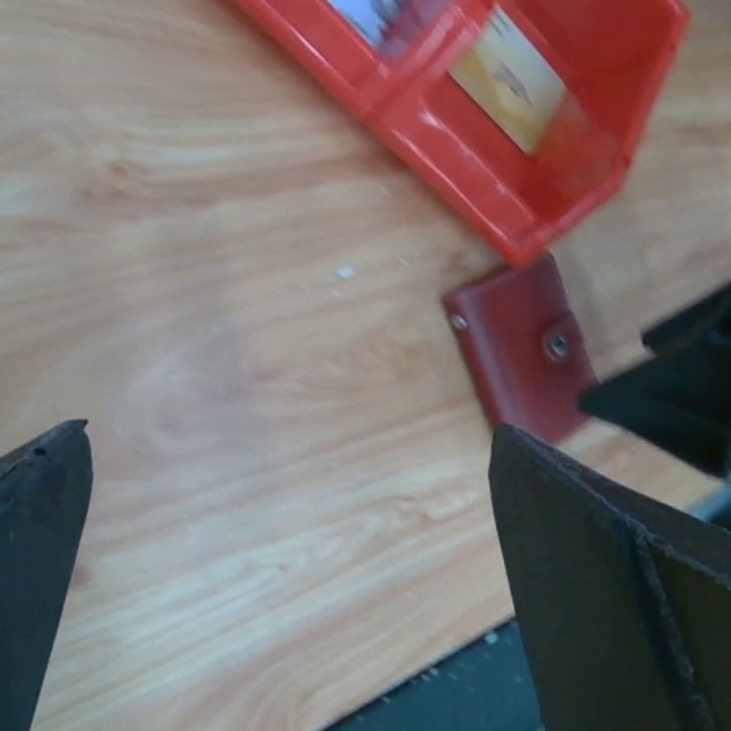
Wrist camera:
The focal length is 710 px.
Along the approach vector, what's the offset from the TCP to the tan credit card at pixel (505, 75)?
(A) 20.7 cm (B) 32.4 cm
B
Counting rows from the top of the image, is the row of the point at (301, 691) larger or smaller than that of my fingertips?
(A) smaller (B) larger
B
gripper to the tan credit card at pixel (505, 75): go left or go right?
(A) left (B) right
B
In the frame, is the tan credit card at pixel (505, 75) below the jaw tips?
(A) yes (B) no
B
